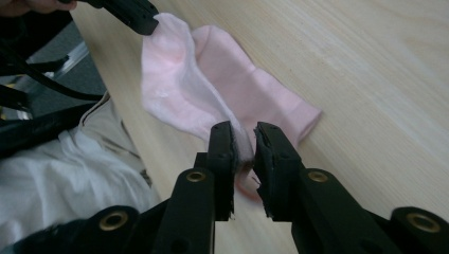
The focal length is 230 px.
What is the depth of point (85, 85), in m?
1.124
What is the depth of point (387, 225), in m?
0.061
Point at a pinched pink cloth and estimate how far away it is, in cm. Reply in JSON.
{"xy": [197, 91], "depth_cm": 16.6}
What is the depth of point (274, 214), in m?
0.080
